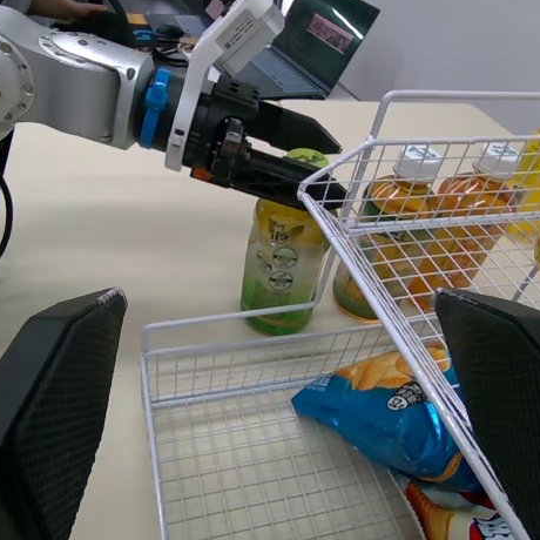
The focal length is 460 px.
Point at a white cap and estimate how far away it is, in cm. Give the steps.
Pixel: (418, 163)
Opposite edges: (401, 155), (437, 173)
Size in pixels = √((437 - 401)² + (173 - 155)²) = 40 px
Physical size ≈ 2.7 cm
Distance from the camera = focal length × physical size / size in pixels = 460 × 2.7 / 40 = 31.1 cm
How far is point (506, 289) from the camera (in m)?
0.436
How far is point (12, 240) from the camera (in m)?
0.421
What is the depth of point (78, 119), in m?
0.273
